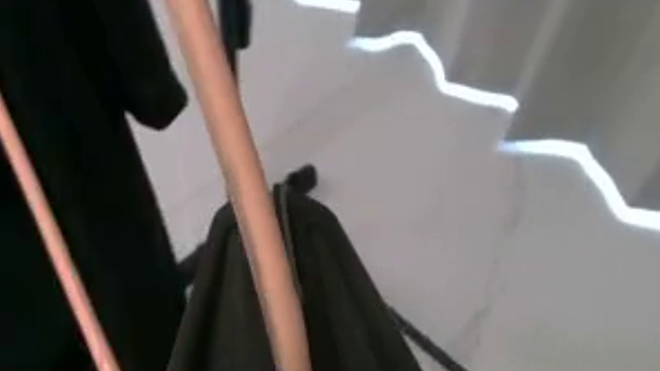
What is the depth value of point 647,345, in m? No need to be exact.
Estimated at 1.3 meters.
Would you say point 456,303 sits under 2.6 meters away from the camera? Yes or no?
yes
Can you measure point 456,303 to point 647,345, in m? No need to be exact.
The distance is about 0.3 meters.
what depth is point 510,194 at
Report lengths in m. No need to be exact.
I'd estimate 1.4 meters.
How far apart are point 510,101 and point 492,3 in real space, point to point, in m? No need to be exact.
approx 0.2 meters
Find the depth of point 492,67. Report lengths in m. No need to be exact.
The camera is 1.5 meters from point 492,67.
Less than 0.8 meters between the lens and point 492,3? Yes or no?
no
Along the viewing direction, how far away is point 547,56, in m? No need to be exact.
It's roughly 1.4 meters from the lens.
